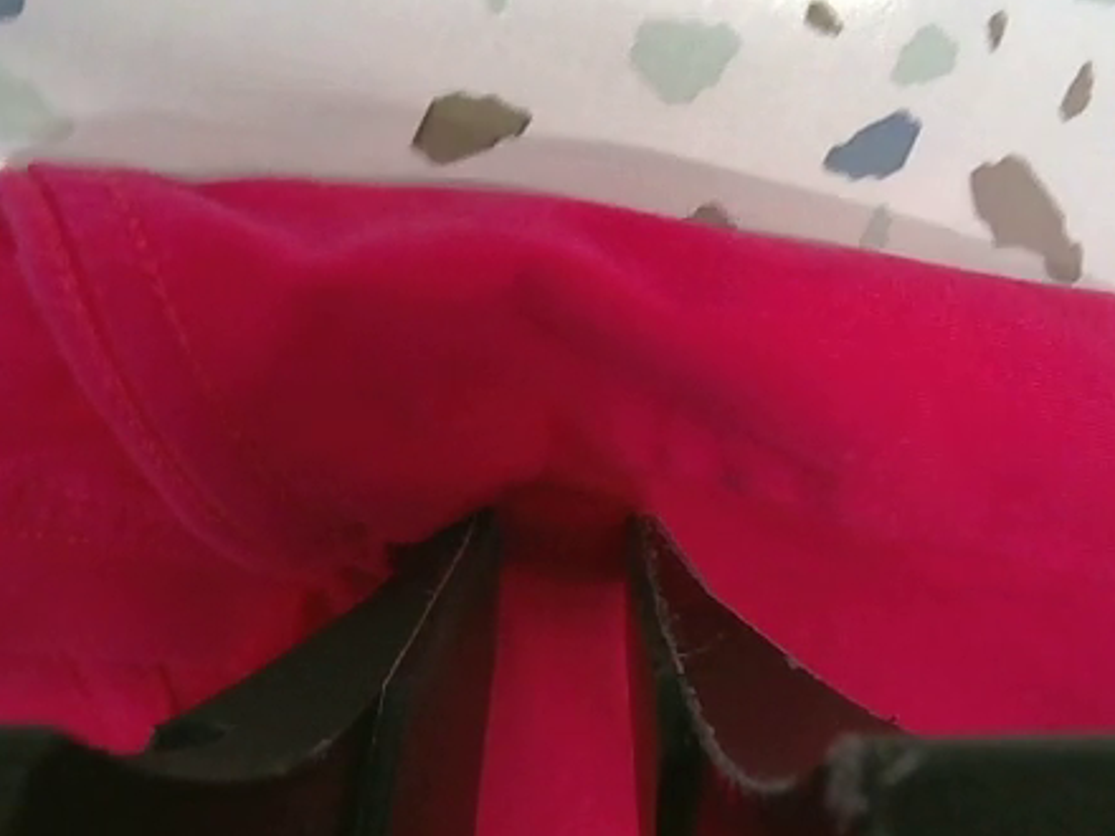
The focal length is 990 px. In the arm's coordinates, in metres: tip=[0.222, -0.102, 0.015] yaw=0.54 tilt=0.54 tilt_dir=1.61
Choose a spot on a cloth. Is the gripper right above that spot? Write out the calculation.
Cloth: at (1009, 505)
Going straight down, the gripper lands at: (555, 527)
Gap right in the image ≈ 0.073 m
Gap up in the image ≈ -0.002 m
Image right, in the arm's axes = (cos(yaw), sin(yaw)) = (cos(0.54), sin(0.54)) = (0.858, 0.514)
Image up, in the arm's axes = (-sin(yaw), cos(yaw)) = (-0.514, 0.858)
Move = gap right × image right + gap up × image up = 0.073 × (0.858, 0.514) + (-0.002) × (-0.514, 0.858) = (0.064, 0.036) m
Goal = tip + move = (0.222, -0.102) + (0.064, 0.036) = (0.286, -0.066) m
Distance to move = √(0.064² + 0.036²) = 0.073 m
Lined up (within 0.02 m)? 0.073 ≥ 0.02, so no
